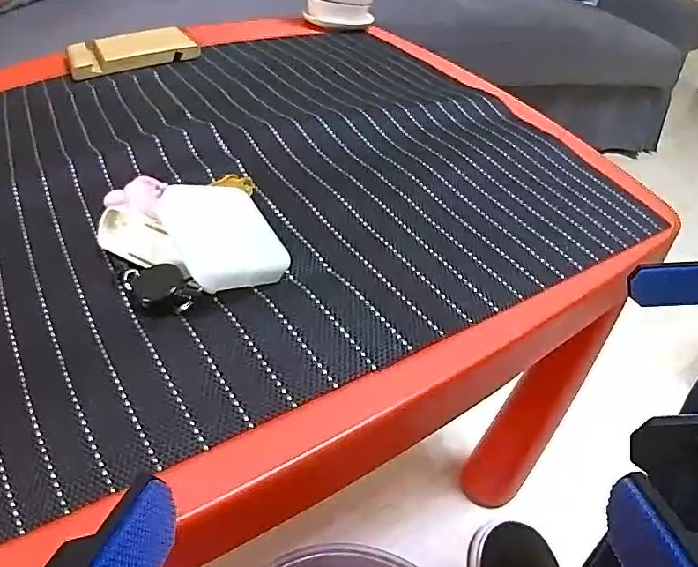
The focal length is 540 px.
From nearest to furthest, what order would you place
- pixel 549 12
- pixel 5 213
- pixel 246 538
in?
1. pixel 246 538
2. pixel 5 213
3. pixel 549 12

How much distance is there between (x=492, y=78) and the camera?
108.6 cm

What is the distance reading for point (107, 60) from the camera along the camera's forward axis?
44.3cm

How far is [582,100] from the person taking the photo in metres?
1.35

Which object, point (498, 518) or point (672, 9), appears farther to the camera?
point (672, 9)

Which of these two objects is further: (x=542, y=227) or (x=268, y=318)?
(x=542, y=227)

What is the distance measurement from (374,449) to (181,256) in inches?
4.76

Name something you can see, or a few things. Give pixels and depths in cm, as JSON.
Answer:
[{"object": "red desk", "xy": [296, 443], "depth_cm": 20.3}, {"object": "white pouch", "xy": [222, 249], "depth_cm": 24.0}]

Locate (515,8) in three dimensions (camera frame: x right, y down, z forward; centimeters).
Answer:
(36.5, -64.1, 109.2)

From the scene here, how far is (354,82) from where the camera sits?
1.591 feet

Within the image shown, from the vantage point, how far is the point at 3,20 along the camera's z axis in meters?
0.73

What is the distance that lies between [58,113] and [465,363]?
0.37 meters

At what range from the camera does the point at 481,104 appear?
481 millimetres

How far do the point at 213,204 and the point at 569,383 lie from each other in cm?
41.8

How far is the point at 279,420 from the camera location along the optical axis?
0.21 metres

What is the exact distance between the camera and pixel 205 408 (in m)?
0.21

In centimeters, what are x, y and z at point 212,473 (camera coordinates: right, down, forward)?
(-5.1, 6.9, 18.8)

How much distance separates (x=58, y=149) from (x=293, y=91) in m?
0.20
